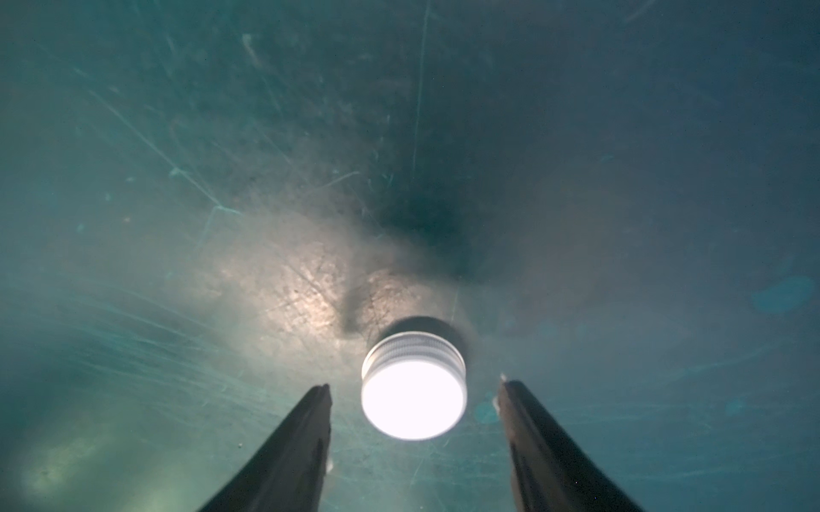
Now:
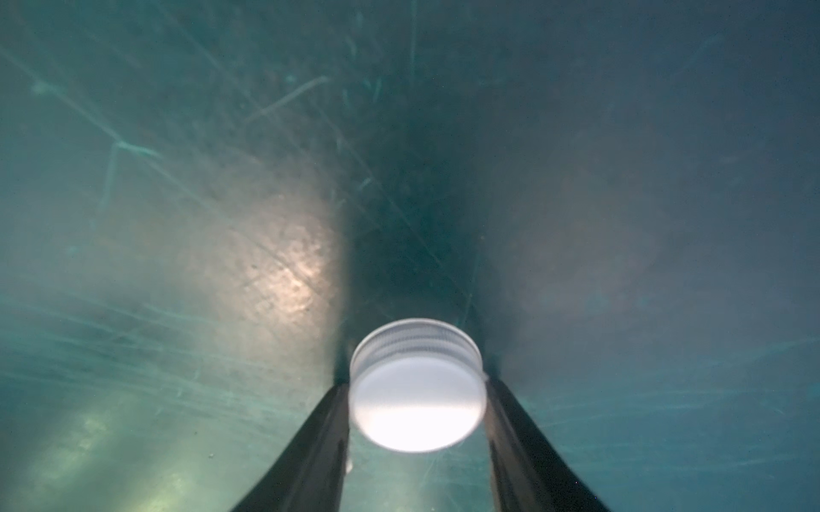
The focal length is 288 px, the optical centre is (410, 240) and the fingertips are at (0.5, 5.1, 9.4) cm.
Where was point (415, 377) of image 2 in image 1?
[413, 377]
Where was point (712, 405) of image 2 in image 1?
[649, 418]
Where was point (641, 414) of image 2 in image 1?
[592, 423]
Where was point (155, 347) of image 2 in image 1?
[213, 349]
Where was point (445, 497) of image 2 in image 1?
[432, 495]
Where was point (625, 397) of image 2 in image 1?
[577, 406]
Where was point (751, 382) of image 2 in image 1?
[679, 398]
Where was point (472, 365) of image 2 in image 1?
[459, 370]
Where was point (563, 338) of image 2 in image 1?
[525, 354]
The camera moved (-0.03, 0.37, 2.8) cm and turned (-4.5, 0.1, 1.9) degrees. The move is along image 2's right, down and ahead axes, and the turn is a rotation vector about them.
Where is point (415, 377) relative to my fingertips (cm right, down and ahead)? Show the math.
Same point in image 1: (413, 377)
Lens distortion: small, but non-square pixels can throw off triangulation
Estimated depth ≈ 7.5 cm
Right of the camera ≈ 0.1 cm
Down from the camera ≈ 3.4 cm
Offset = (right, down, depth) - fingertips = (0.1, 3.4, 7.5) - (0.5, 5.1, 9.4) = (-0.4, -1.7, -1.9) cm
Between the fingers? no
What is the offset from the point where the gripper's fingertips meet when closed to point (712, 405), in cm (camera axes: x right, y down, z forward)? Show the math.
Same point in image 1: (649, 418)
Lens distortion: small
Without the rotation = (649, 418) rotated by (4.5, -0.1, -1.9) degrees = (643, 380)
Shift in x = 643 - 712 = -69 px
Pixels from centre = 643 - 410 = 233 px
Depth = (focal length · move right - pixels from centre · move ahead) / shift = (288 · (-0.03) - 233 · 2.8) / (-69) = (-8.64 - 652.4) / (-69) = -661.04 / (-69) = 9.6 cm
Right of the camera ≈ 10.0 cm
Down from the camera ≈ 5.2 cm
Offset = (right, down, depth) - fingertips = (10.0, 5.2, 9.6) - (0.5, 5.1, 9.4) = (9.5, 0.1, 0.2) cm
Between the fingers? no
